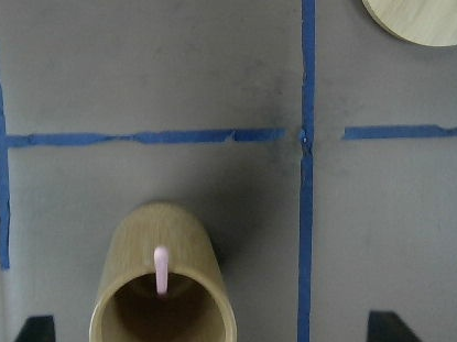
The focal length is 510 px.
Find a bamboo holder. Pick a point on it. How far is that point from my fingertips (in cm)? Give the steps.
Where the fingertips would meet: pixel (209, 328), depth: about 16.0 cm
Bamboo holder: pixel (158, 234), depth: about 32.1 cm
Forward = object depth - fingertip depth = 32.1 - 16.0 = 16.1 cm
Right of the fingertips: about -2.2 cm
Down from the fingertips: about 0.2 cm
Distance = sqrt(forward^2 + right^2 + down^2) = sqrt(16.1^2 + (-2.2)^2 + 0.2^2) = 16.3 cm
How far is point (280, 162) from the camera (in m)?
0.395
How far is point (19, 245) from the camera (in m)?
0.401
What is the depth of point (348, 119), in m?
0.391
